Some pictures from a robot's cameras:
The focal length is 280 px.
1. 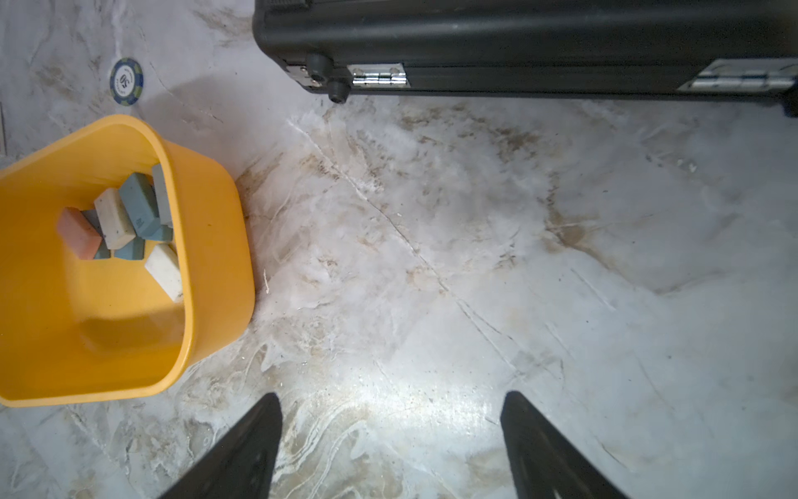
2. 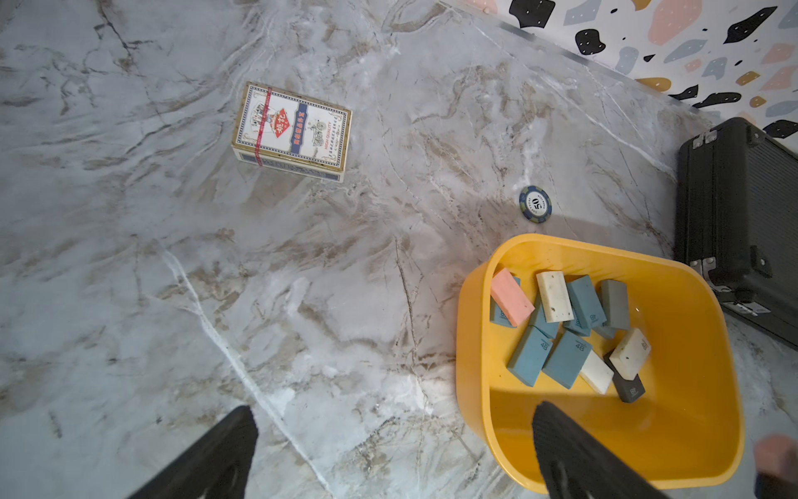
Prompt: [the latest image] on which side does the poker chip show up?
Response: right

